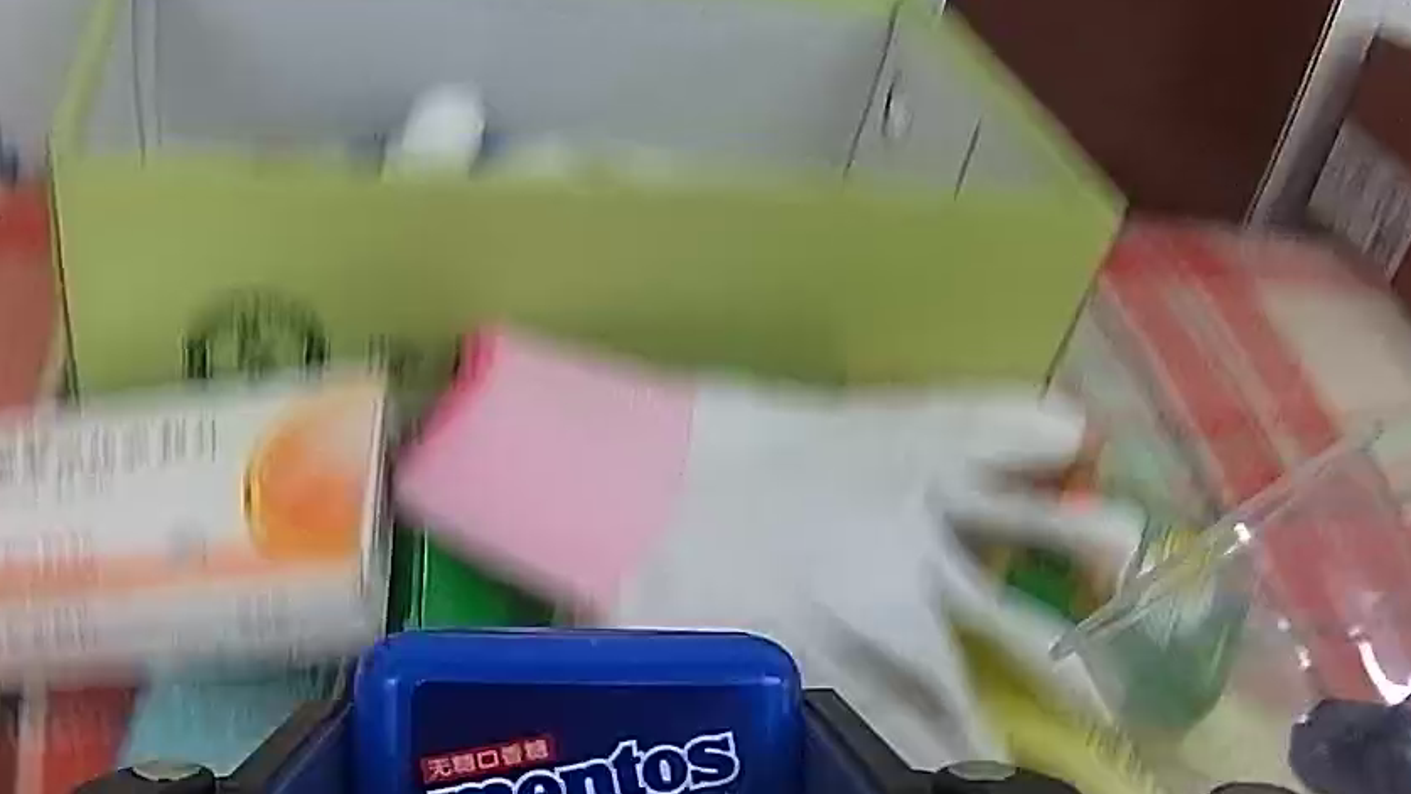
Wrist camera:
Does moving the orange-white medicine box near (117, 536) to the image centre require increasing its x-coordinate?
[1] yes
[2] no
[1] yes
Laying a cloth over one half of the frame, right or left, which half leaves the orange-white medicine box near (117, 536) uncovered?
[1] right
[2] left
[1] right
